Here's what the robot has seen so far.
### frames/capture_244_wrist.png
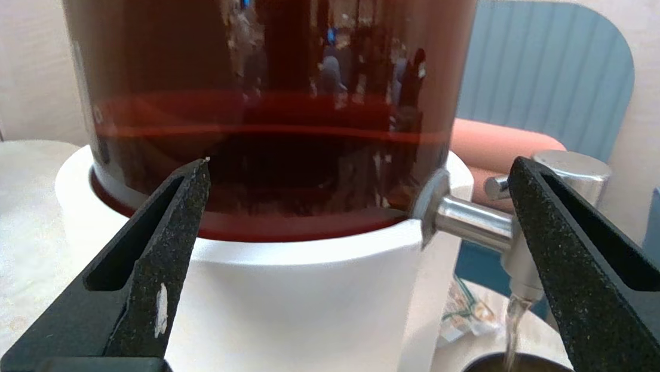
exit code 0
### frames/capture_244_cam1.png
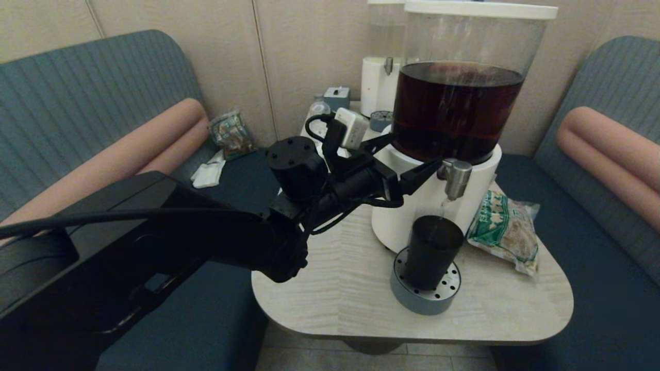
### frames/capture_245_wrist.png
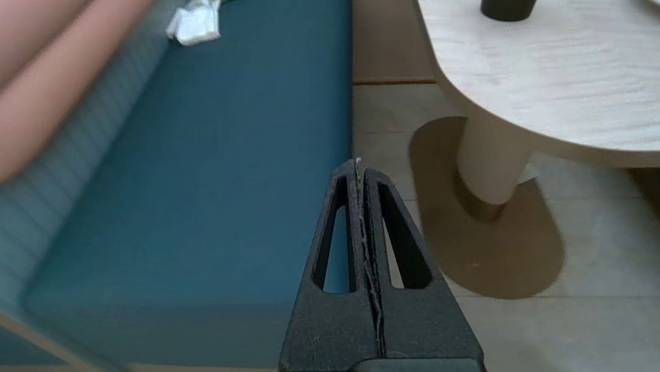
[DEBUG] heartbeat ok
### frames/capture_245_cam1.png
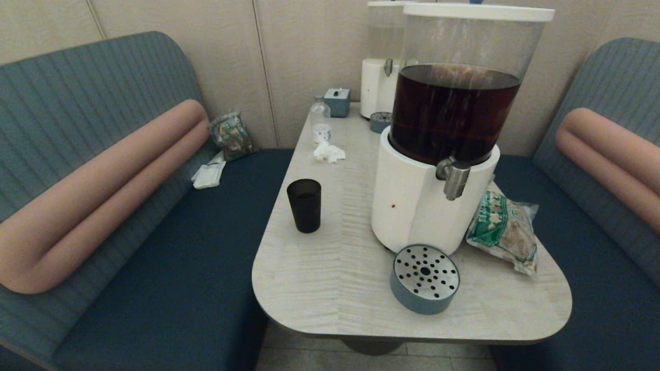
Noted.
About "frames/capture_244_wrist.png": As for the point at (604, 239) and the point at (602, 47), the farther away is the point at (602, 47).
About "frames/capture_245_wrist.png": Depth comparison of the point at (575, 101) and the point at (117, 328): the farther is the point at (117, 328).
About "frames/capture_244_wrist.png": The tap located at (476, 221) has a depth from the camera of seventeen centimetres.
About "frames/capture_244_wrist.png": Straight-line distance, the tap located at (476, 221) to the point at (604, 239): eight centimetres.
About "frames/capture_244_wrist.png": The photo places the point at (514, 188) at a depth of thirteen centimetres.
